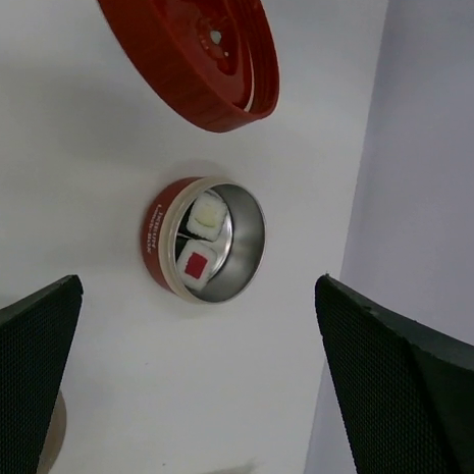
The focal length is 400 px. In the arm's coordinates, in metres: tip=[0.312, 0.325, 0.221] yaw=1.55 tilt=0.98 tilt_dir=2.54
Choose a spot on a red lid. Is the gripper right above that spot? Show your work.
Red lid: at (199, 40)
Going straight down, the gripper lands at: (30, 235)
Gap right in the image ≈ 0.023 m
Gap up in the image ≈ 0.101 m
Image right, in the arm's axes = (cos(yaw), sin(yaw)) = (cos(1.55), sin(1.55)) = (0.021, 1.000)
Image up, in the arm's axes = (-sin(yaw), cos(yaw)) = (-1.000, 0.021)
Move = gap right * image right + gap up * image up = 0.023 * (0.021, 1.000) + 0.101 * (-1.000, 0.021) = (-0.101, 0.025) m
Target = tip + move = (0.312, 0.325) + (-0.101, 0.025) = (0.211, 0.350) m
Distance to move = sqrt((-0.101)^2 + 0.025^2) = 0.104 m
Lined up (within 0.02 m)? 0.104 >= 0.02, so no
